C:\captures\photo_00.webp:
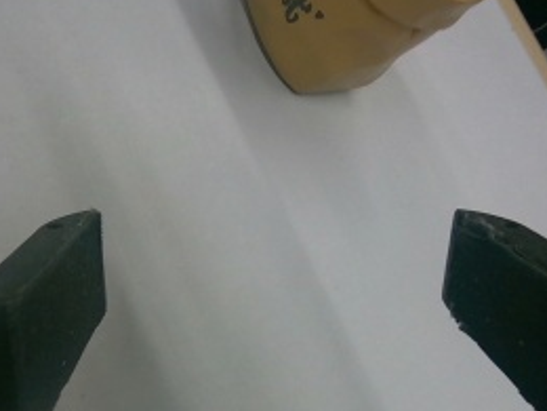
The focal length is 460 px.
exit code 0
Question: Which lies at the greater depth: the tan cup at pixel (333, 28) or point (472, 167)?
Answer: Point (472, 167)

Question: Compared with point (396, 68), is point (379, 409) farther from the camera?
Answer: Nope

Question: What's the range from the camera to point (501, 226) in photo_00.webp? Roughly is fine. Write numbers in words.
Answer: Ninety-one millimetres

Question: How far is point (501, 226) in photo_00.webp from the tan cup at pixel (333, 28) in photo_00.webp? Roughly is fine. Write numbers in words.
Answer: One hundred twenty-one millimetres

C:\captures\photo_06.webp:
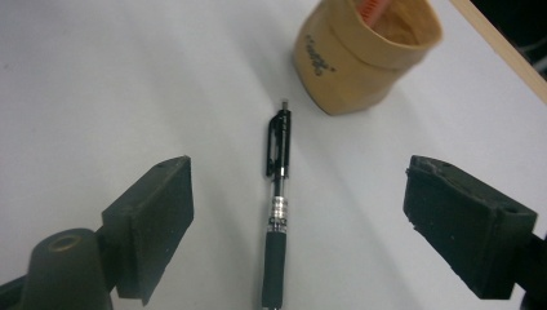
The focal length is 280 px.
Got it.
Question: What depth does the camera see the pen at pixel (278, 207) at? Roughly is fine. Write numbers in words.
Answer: One hundred sixty-five millimetres

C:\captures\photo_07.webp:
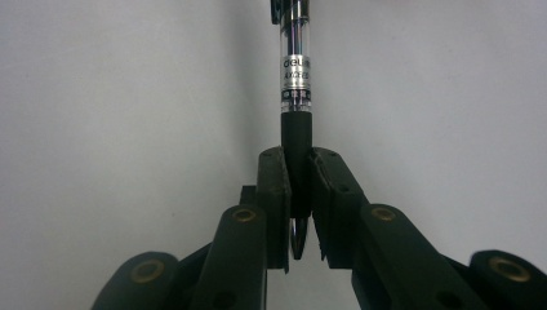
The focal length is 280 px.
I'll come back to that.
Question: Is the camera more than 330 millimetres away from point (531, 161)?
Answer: Nope

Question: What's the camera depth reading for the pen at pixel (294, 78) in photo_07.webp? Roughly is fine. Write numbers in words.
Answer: Eighty-five millimetres

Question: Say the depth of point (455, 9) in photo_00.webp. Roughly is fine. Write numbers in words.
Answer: One hundred seventy-three millimetres

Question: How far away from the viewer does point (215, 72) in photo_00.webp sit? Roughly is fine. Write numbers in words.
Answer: One hundred ninety-five millimetres

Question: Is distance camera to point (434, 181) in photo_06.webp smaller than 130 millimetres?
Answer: Yep

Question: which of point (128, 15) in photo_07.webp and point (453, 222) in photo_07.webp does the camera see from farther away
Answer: Point (453, 222) in photo_07.webp

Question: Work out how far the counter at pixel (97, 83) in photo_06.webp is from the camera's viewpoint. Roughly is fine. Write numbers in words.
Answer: One hundred eighty millimetres

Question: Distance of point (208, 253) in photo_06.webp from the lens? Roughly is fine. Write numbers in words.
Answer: One hundred fifty-three millimetres

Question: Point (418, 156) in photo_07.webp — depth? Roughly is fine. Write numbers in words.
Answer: One hundred fifty-two millimetres

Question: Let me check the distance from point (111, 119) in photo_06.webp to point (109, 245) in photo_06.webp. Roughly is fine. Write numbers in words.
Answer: One hundred thirty-two millimetres

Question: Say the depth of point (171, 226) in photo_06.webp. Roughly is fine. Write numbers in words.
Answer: Eighty-two millimetres

